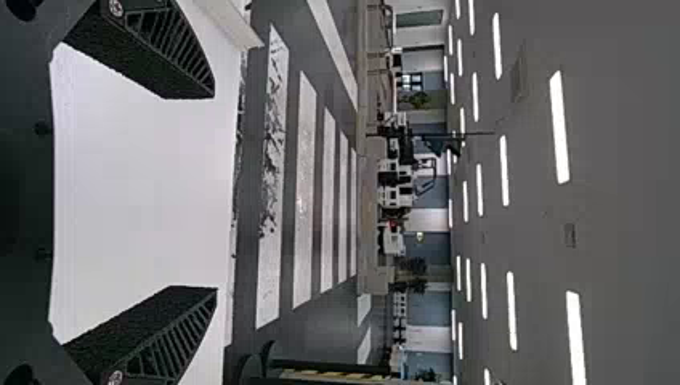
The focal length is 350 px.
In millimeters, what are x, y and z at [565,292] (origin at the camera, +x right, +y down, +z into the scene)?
(2415, 1120, 3798)

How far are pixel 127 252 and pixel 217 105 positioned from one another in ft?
0.917

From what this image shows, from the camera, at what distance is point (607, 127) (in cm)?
293.9

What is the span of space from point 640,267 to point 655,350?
1.849 feet

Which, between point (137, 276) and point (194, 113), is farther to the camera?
point (194, 113)

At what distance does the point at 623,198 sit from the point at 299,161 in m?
2.708

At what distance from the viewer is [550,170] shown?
416.8cm

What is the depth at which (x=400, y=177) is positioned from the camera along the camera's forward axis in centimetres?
970.9

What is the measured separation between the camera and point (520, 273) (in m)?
5.399

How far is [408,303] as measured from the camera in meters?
13.465

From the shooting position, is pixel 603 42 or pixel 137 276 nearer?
pixel 137 276

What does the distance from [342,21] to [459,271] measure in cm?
904.7

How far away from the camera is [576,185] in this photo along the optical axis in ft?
11.539

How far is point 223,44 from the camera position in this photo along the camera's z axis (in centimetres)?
59.0

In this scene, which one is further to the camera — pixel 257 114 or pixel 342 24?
pixel 342 24

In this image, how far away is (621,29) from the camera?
9.001 feet

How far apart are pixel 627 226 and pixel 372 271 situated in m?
4.616

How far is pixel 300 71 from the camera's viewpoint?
11.014ft

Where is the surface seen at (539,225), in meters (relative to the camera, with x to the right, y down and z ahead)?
(2.548, 0.452, 4.549)

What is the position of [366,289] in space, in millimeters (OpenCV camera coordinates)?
(387, 1820, 6429)

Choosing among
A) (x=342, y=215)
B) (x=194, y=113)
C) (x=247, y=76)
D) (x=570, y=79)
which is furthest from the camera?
(x=342, y=215)

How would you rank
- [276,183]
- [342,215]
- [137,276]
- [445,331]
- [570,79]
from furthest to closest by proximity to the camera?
[445,331]
[342,215]
[570,79]
[276,183]
[137,276]

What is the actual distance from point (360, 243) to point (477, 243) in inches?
143.17
